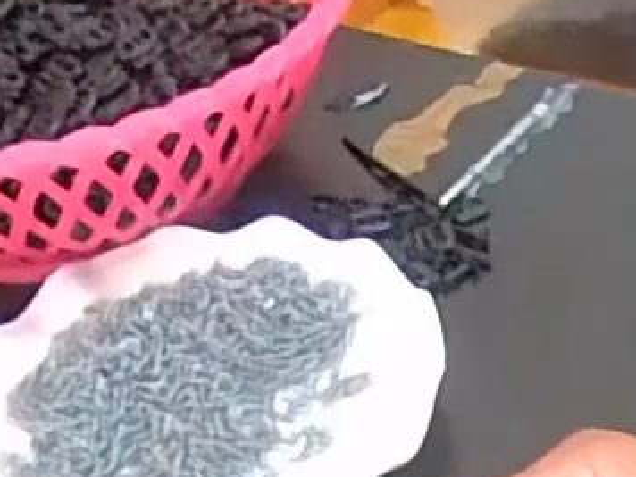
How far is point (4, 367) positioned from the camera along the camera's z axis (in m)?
0.492

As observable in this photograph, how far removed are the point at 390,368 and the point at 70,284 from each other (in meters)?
0.149

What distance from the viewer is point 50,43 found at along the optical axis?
56.9cm

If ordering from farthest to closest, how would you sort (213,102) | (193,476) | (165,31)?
(165,31) > (213,102) > (193,476)

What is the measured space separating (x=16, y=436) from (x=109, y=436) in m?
0.034

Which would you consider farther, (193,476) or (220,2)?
(220,2)

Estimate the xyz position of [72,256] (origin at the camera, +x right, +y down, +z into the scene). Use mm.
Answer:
(-106, 7, 530)

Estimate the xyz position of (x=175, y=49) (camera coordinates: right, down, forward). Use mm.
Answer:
(-65, -87, 549)

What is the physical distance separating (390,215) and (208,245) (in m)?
0.089

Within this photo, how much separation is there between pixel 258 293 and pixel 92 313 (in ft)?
0.227

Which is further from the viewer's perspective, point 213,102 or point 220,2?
point 220,2

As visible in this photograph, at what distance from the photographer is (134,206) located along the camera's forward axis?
0.509 m

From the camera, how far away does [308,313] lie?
1.636 ft

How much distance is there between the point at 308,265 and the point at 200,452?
0.103 meters

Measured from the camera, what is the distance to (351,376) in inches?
18.67

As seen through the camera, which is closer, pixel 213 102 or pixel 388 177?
pixel 213 102

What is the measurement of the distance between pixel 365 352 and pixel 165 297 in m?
0.093

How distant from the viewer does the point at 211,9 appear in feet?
1.907

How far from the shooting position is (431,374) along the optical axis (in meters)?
0.451

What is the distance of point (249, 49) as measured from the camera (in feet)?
1.775

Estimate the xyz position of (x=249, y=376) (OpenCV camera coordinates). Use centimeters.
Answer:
(-2.7, 5.4, 48.0)

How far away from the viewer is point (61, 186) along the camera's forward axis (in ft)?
1.578

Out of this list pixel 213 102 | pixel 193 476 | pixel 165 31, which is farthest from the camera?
pixel 165 31
